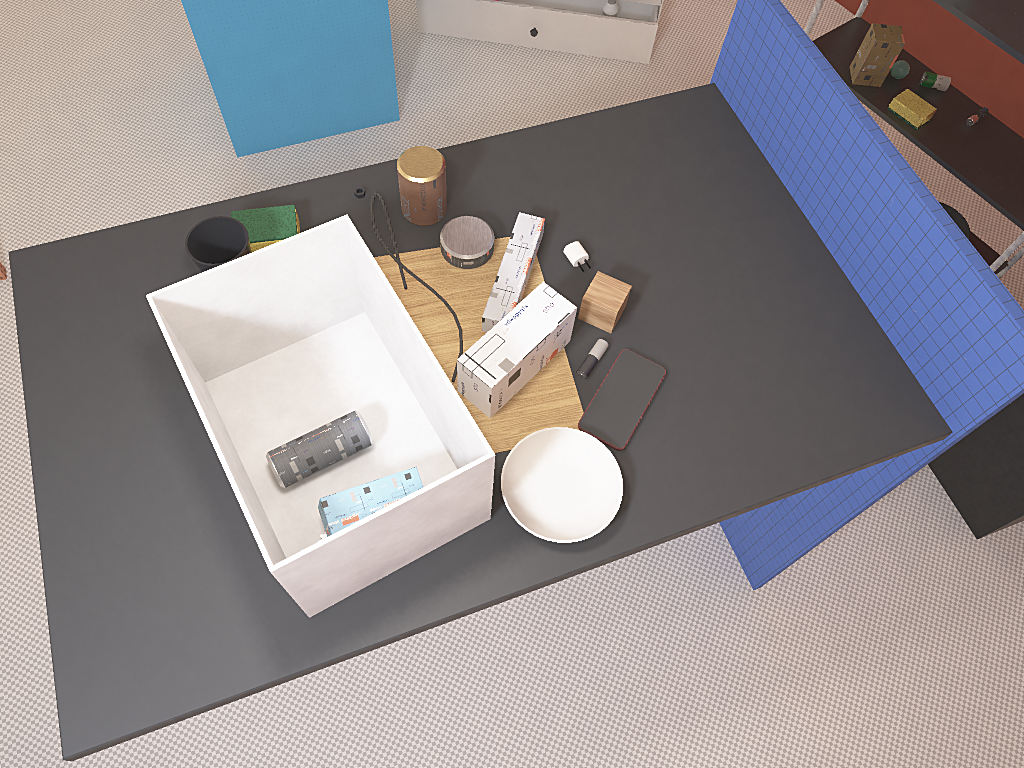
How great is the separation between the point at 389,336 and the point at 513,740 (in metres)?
1.124

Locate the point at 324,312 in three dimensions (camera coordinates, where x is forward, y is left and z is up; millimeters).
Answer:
(1144, 271, 103)

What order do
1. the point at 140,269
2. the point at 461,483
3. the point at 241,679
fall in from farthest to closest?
the point at 140,269
the point at 241,679
the point at 461,483

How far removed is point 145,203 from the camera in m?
2.448

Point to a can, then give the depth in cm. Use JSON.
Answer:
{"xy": [319, 449], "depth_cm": 103.5}

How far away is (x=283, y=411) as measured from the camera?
1.114m

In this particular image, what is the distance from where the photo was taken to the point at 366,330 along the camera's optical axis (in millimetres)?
1182

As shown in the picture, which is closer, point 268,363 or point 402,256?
point 268,363

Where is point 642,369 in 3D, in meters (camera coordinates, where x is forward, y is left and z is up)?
(1.168, -0.193, 0.021)

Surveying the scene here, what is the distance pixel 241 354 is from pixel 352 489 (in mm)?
303

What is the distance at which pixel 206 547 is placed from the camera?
1023mm

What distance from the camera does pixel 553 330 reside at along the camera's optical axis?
43.04 inches

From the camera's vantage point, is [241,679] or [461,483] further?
[241,679]

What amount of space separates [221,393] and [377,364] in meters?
0.222

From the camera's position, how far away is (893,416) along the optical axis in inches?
45.78

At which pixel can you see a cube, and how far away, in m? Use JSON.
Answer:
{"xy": [604, 302], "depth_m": 1.165}

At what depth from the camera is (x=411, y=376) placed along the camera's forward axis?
1.084m

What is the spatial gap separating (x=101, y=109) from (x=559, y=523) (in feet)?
7.822

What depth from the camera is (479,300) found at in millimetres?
1221
